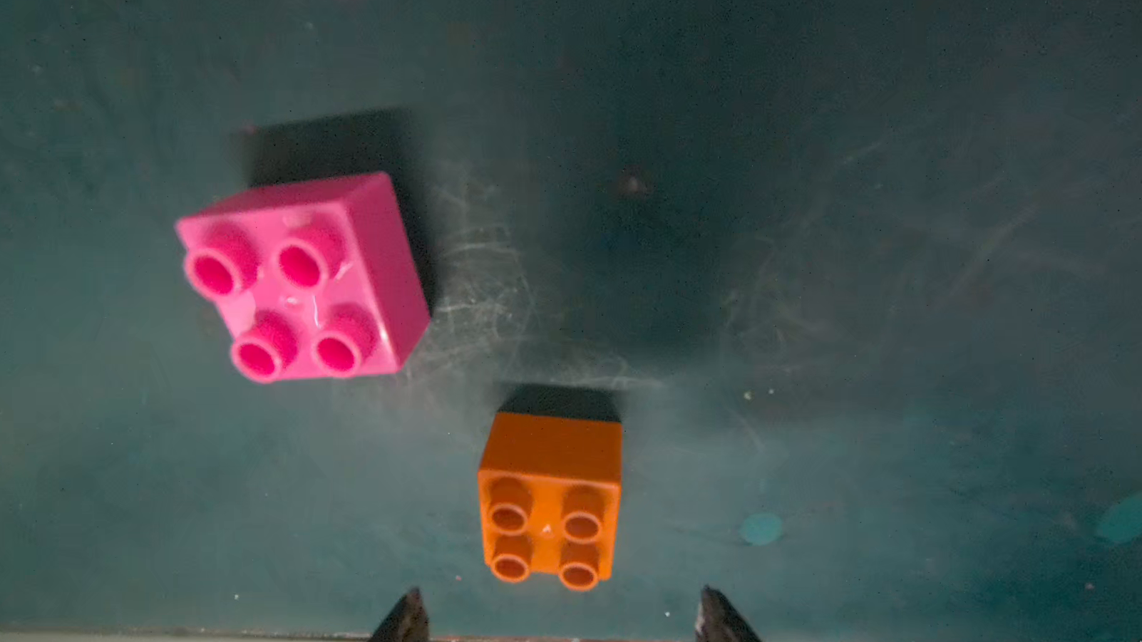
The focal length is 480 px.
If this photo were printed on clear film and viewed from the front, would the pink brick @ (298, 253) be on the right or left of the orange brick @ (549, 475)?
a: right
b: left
b
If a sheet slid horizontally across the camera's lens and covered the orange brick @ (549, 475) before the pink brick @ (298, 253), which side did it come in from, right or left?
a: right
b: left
a
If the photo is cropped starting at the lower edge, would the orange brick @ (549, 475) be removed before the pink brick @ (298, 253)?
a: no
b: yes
b
